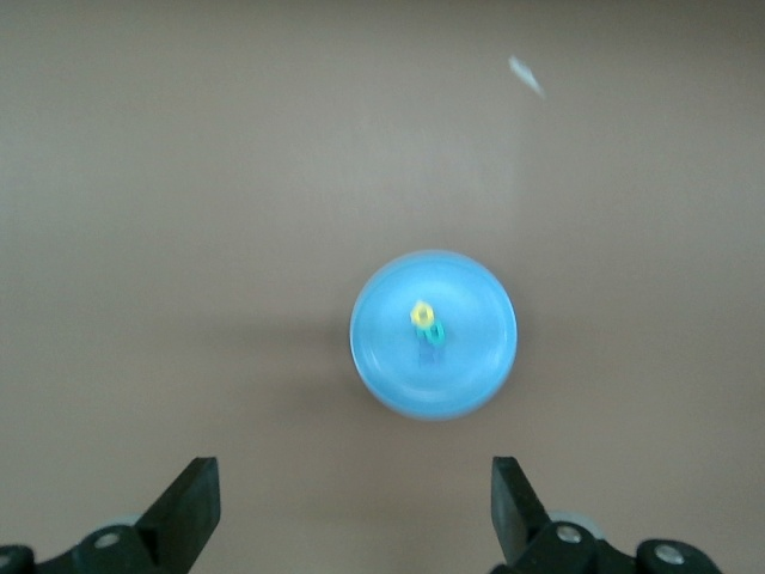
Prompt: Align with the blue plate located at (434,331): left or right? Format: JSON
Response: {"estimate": "right"}

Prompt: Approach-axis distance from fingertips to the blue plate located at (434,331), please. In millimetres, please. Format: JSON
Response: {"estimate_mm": 395}

